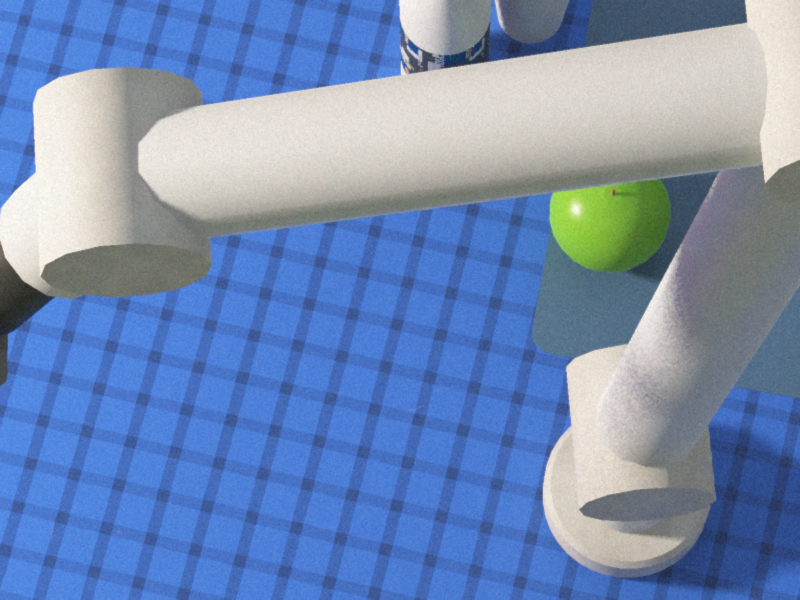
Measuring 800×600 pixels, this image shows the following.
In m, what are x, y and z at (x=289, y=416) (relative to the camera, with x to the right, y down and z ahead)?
(-0.074, 0.078, 2.235)

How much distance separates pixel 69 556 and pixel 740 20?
0.594m

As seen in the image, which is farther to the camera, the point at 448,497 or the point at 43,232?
the point at 448,497

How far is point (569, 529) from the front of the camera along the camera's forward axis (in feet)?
7.132

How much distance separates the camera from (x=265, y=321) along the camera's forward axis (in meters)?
2.255

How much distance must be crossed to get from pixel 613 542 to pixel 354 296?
250 mm

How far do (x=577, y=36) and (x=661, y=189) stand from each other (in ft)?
0.507

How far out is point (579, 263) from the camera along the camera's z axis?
223.0cm

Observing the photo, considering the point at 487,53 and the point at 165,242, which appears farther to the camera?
the point at 487,53

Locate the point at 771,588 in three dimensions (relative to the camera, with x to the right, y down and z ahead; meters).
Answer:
(0.245, 0.191, 2.197)

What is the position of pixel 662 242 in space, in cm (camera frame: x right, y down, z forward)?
(17.6, -3.9, 223.4)

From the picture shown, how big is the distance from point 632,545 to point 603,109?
0.710 metres

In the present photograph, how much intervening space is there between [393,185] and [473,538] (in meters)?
0.682

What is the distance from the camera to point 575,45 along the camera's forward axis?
2.312 meters

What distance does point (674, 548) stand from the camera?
85.43 inches

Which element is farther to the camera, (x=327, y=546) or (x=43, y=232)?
(x=327, y=546)

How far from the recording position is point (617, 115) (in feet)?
4.940

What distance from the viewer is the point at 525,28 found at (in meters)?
2.280

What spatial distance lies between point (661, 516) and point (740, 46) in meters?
0.640

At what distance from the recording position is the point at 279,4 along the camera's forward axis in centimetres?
232.3

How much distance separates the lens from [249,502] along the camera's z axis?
2.217 metres
